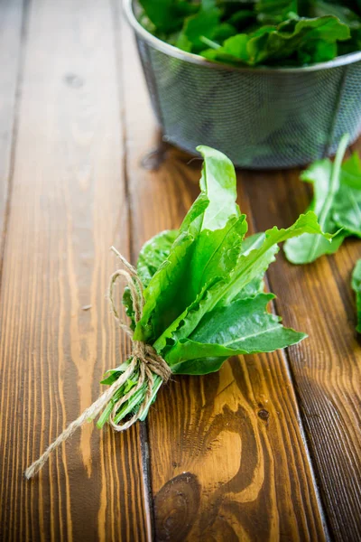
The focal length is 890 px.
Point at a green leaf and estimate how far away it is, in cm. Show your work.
Location: (196, 249)
Edges: (151, 341), (234, 168)
Size in the image = √((234 − 151)² + (341 − 168)²) = 192 px
Actual size ≈ 11.3 cm
Distance from the camera = focal length × actual size / size in the image = 890 × 11.3 / 192 = 52.4 cm
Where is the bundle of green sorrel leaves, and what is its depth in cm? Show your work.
Location: (206, 287)
Edges: (143, 417), (233, 168)
Size in the image = √((233 − 143)² + (417 − 168)²) = 265 px
Actual size ≈ 15.7 cm
Distance from the camera = focal length × actual size / size in the image = 890 × 15.7 / 265 = 52.7 cm
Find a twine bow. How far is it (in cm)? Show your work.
Location: (135, 364)
Edges: (29, 478), (137, 274)
Size in the image = √((137 − 29)² + (478 − 274)²) = 231 px
Actual size ≈ 13.7 cm
Distance from the camera = focal length × actual size / size in the image = 890 × 13.7 / 231 = 52.8 cm
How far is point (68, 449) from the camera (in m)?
0.517
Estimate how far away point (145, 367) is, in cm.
52.4
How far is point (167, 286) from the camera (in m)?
0.522
